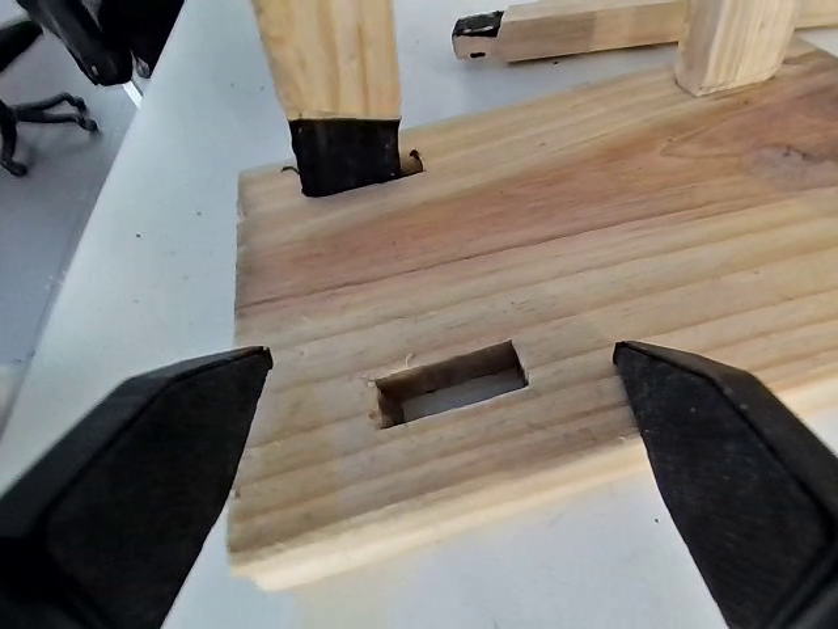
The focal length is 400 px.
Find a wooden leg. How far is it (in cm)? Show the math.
Location: (330, 49)
Endpoints: (280, 100), (397, 73)
Size in pixels = sqrt((397 - 280)^2 + (100 - 73)^2) = 120 px
Physical size ≈ 4.4 cm
Distance from the camera = focal length * physical size / size in pixels = 400 * 4.4 / 120 = 14.7 cm
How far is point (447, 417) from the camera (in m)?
0.098
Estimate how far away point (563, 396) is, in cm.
9.6
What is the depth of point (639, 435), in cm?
9.2
